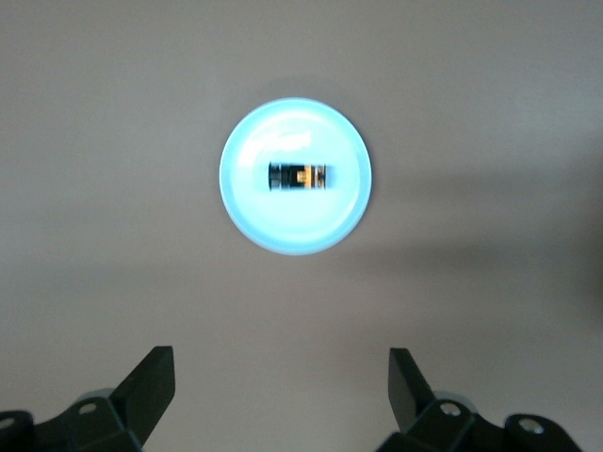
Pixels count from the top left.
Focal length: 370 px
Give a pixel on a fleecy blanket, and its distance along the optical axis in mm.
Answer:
Not visible
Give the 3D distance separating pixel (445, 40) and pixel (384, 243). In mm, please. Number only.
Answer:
244
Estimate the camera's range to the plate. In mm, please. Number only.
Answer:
465
